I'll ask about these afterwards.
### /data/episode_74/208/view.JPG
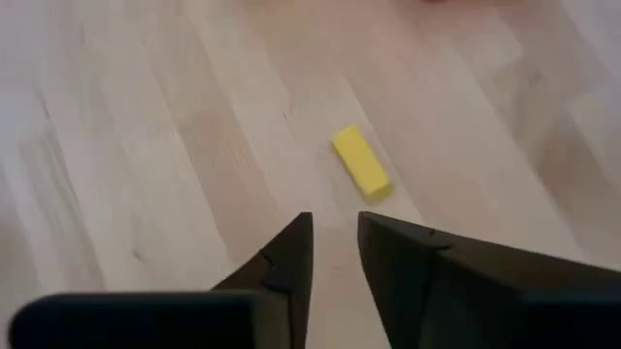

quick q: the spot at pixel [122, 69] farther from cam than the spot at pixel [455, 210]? Yes
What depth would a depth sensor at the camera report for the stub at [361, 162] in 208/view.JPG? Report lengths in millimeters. 234 millimetres
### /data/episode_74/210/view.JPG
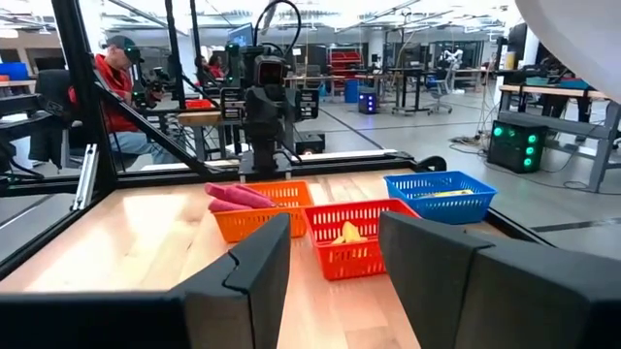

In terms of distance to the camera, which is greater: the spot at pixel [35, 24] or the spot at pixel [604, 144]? The spot at pixel [35, 24]
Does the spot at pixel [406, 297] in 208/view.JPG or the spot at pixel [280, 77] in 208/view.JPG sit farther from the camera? The spot at pixel [280, 77] in 208/view.JPG
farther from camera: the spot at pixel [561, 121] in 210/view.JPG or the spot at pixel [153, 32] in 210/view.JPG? The spot at pixel [153, 32] in 210/view.JPG
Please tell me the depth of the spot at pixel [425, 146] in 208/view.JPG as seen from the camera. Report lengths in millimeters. 239 millimetres
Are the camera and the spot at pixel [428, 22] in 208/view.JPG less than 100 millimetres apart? No
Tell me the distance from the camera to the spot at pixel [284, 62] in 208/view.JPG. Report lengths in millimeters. 259 millimetres
